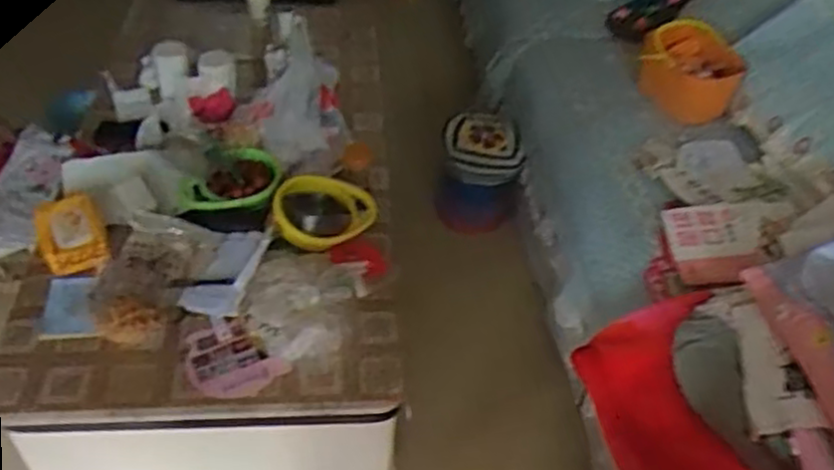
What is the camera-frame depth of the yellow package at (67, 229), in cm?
141.2
